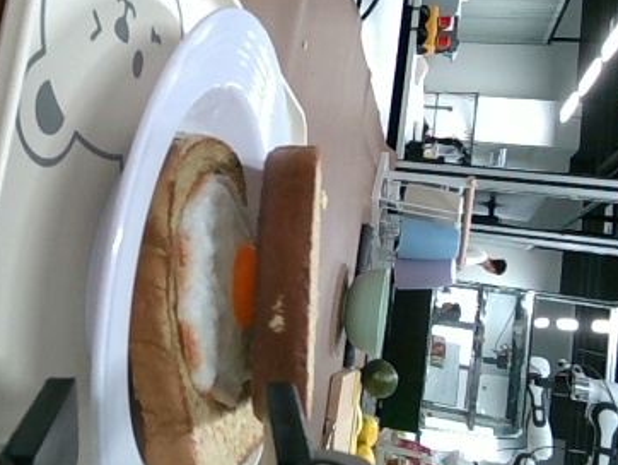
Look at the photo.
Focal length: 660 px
Q1. How much further along its pointing direction must the tool tip go to reach the level of the fried egg? Measure in cm. Reply in plain English.
A1. Close to 8.2 cm.

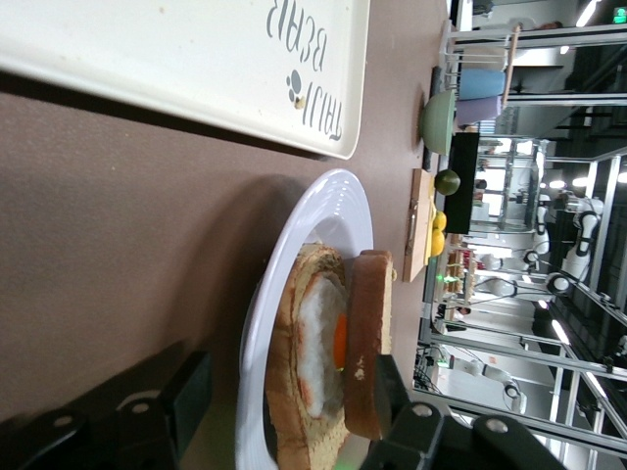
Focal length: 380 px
Q2. How much further along its pointing direction must the tool tip go to reach the level of the top slice? Measure in cm. Reply in plain English.
A2. Close to 3.1 cm.

